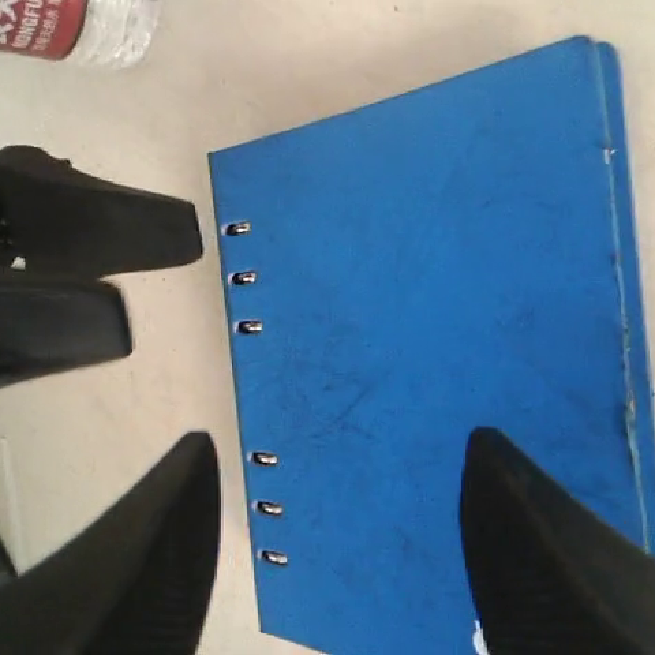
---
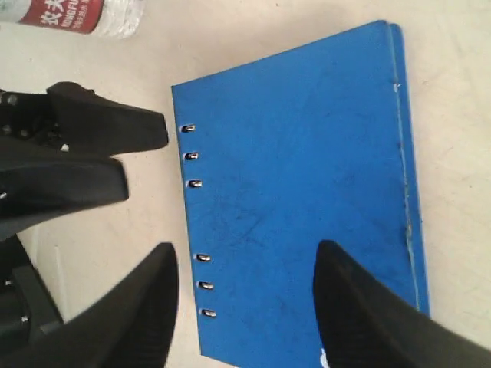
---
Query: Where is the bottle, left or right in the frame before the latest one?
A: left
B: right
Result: A
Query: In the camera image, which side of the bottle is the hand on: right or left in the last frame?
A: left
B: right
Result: B
